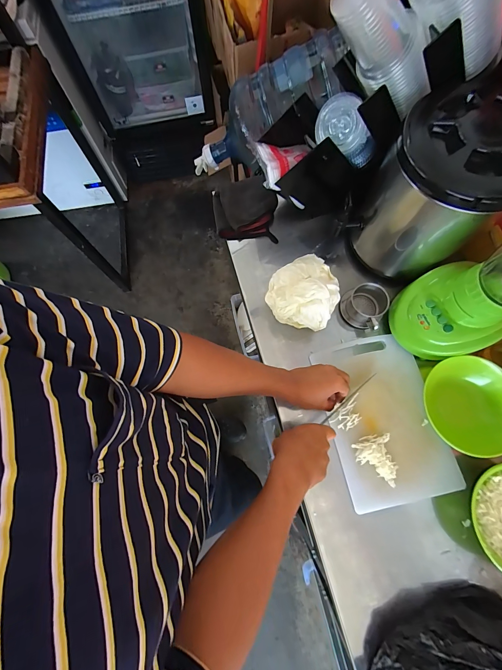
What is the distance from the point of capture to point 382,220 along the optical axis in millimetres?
578

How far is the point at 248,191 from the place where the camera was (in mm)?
684

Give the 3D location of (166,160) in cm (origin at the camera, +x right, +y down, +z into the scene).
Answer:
(-46.3, -95.7, 149.8)

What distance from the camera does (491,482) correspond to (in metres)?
0.52

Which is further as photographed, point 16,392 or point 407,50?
point 407,50

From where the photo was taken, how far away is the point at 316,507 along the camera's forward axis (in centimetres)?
54.9

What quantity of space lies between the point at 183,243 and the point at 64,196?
66.1 centimetres

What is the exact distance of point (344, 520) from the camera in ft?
1.79

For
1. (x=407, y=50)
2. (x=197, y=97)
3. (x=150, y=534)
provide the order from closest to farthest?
(x=150, y=534) < (x=407, y=50) < (x=197, y=97)

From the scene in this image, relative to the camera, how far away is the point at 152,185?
1.65m

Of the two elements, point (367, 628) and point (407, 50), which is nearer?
point (407, 50)

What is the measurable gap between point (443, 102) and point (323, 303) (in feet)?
1.15

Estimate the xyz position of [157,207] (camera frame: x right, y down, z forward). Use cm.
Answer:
(-54.6, -75.0, 161.2)

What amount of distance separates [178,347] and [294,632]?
131.8 centimetres

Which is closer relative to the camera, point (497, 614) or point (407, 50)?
point (407, 50)

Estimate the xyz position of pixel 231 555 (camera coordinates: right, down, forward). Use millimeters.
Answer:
(-24, 249, 343)

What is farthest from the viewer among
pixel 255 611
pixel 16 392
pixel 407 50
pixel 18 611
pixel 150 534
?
pixel 407 50

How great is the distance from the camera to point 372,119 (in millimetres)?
482

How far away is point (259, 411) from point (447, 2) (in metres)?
1.27

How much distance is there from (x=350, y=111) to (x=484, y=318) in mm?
437

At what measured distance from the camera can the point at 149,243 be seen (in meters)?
1.58

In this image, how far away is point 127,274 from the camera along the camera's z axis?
1542 millimetres

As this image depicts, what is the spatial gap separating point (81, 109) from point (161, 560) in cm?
164.6
